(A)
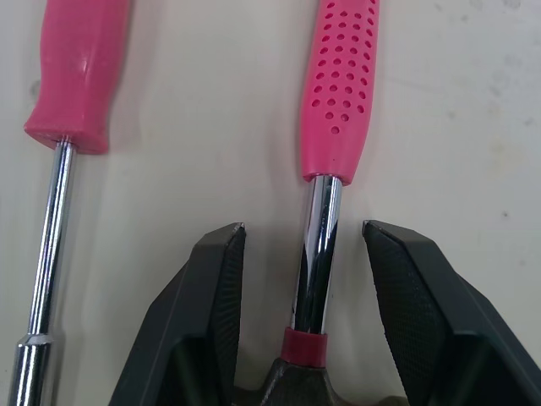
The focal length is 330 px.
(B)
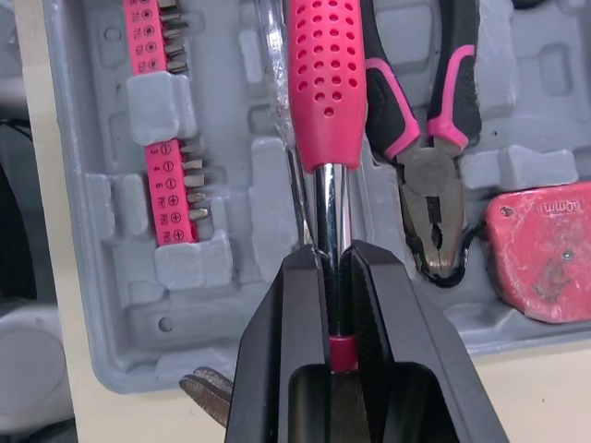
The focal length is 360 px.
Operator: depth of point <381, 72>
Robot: Point <381, 72> appears at a camera distance of 15.9 cm.
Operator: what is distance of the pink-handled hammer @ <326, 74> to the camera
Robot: The distance from the camera to the pink-handled hammer @ <326, 74> is 9.6 cm.
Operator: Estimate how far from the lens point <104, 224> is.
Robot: Relative to the camera, point <104, 224> sits at a depth of 16.7 cm.
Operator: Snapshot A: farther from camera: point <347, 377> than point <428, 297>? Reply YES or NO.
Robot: YES
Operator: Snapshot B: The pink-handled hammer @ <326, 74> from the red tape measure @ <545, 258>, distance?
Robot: Measured in 3D, the distance from the pink-handled hammer @ <326, 74> to the red tape measure @ <545, 258> is 12.7 cm.
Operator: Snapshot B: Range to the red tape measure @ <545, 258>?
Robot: Along the camera's viewing axis, the red tape measure @ <545, 258> is 15.3 cm out.
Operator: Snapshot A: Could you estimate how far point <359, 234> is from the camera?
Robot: In camera coordinates, point <359, 234> has a depth of 10.3 cm.
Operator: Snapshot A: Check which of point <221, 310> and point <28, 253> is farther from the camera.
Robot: Of point <221, 310> and point <28, 253>, the one with the larger depth is point <28, 253>.
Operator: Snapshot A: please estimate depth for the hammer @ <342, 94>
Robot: From where the picture was taken, the hammer @ <342, 94> is about 9.9 cm away.
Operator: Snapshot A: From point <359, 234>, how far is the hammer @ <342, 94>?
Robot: Taking depth into account, point <359, 234> and the hammer @ <342, 94> are 4.3 cm apart.
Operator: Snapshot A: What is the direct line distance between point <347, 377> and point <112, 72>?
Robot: The distance from point <347, 377> to point <112, 72> is 11.5 cm.
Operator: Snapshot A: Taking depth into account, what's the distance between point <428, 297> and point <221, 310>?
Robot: Straight-line distance, point <428, 297> to point <221, 310>: 4.0 cm.
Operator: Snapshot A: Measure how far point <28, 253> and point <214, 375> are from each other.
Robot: Straight-line distance, point <28, 253> to point <214, 375>: 6.9 cm.
